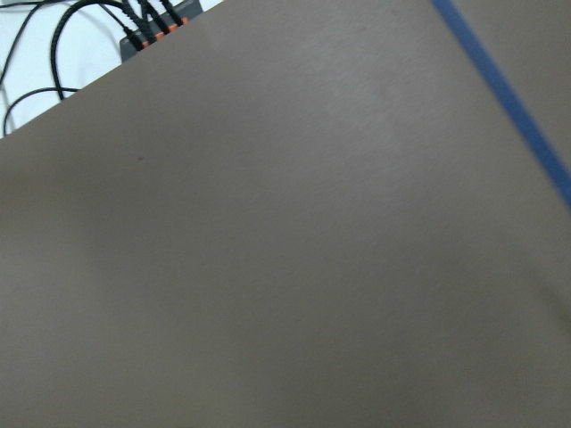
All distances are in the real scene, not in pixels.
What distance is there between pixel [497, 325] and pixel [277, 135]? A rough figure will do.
I get 16 cm.
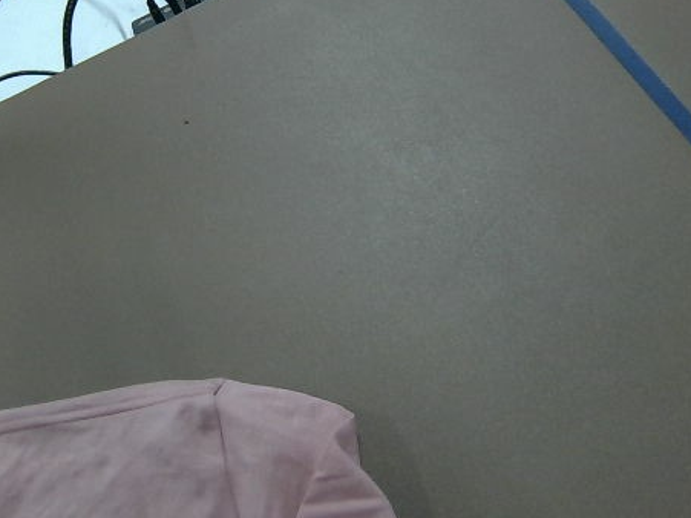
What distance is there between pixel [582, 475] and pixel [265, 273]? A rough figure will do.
I get 16 cm.
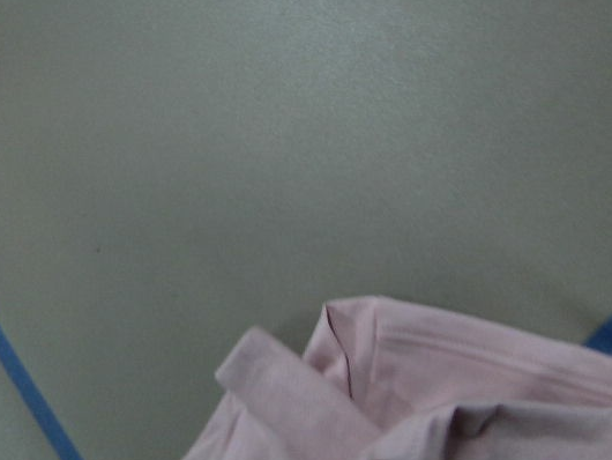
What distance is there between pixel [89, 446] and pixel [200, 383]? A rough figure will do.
I get 6 cm.
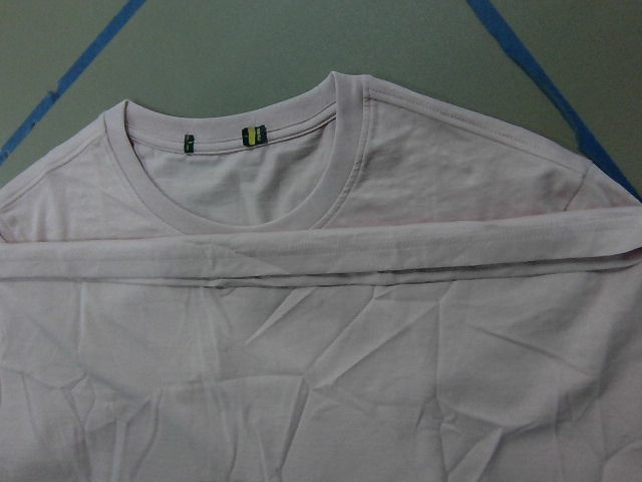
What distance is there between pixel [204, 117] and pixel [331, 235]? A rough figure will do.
I get 12 cm.
